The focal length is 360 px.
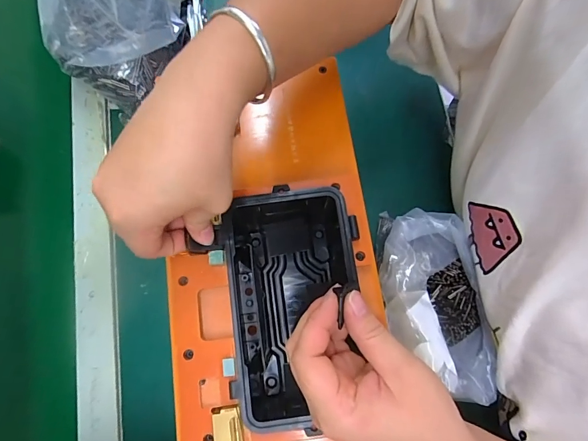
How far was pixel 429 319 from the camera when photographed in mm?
288

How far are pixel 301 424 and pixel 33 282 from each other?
78.2 centimetres

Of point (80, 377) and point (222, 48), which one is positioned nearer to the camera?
point (222, 48)

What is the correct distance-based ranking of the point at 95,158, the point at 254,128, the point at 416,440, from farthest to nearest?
the point at 95,158
the point at 254,128
the point at 416,440

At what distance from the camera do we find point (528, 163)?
247 millimetres

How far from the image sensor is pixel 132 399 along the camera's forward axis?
0.351 meters

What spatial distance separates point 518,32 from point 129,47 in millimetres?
349

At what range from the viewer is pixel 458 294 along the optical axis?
0.322 m

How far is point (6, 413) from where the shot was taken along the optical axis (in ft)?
2.198

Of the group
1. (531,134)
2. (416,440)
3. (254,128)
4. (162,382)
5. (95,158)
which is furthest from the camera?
(95,158)

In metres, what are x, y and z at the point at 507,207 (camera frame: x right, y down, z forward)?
(0.158, -0.009, 0.263)

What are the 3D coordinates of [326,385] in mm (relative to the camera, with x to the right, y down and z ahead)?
(18, 90, 189)

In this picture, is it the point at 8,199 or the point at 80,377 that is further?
the point at 8,199

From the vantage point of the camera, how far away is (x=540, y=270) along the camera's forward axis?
24.2cm

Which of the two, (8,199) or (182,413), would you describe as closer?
(182,413)

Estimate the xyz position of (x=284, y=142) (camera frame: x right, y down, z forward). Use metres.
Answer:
(-0.008, -0.071, 0.332)

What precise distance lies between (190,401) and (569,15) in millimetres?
349

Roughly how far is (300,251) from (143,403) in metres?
0.223

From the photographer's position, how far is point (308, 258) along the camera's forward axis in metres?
0.350

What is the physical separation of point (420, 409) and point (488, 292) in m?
0.137

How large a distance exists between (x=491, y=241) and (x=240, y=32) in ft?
0.764

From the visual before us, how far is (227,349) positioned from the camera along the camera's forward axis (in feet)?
0.858

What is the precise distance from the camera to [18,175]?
0.526m
